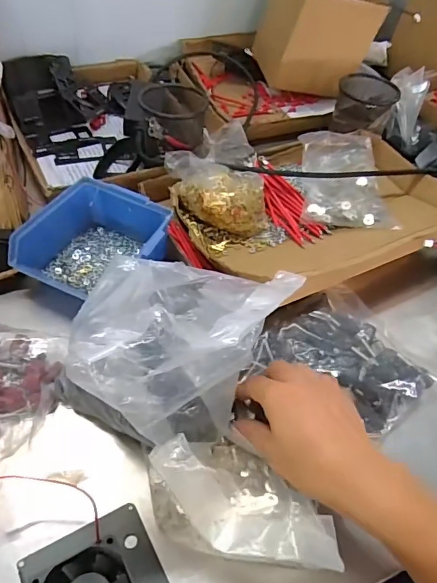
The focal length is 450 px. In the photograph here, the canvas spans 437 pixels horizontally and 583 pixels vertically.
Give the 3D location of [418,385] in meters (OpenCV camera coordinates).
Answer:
(0.190, 0.090, 0.425)

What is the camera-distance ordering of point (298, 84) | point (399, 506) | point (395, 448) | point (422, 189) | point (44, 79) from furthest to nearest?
point (298, 84) → point (44, 79) → point (422, 189) → point (395, 448) → point (399, 506)

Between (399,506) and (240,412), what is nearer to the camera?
(399,506)

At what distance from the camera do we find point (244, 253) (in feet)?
1.729

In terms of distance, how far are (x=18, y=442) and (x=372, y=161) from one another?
54.7cm

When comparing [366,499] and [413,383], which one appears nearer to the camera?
[366,499]

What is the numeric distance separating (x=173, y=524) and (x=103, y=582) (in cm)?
6.3

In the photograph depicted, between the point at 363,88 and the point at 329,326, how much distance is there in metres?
0.439

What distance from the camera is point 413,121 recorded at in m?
0.683

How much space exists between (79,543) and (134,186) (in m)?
0.386

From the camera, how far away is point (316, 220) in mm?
544

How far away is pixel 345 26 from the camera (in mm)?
674

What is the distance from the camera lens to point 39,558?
0.324 meters

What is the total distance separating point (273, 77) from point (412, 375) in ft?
1.763

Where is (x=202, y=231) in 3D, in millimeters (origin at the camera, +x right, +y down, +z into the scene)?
(-20, -73, 539)

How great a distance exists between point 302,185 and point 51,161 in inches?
13.67

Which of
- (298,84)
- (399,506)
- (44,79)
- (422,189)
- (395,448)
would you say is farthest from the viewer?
(298,84)

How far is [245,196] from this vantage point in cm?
52.8

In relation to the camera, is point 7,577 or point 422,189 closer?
point 7,577

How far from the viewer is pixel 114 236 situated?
1.759 feet

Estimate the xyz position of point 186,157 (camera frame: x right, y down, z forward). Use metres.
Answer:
(-0.040, -0.166, 0.554)

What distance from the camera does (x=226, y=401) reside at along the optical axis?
0.374m

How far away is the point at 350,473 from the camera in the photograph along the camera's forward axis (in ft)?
0.993
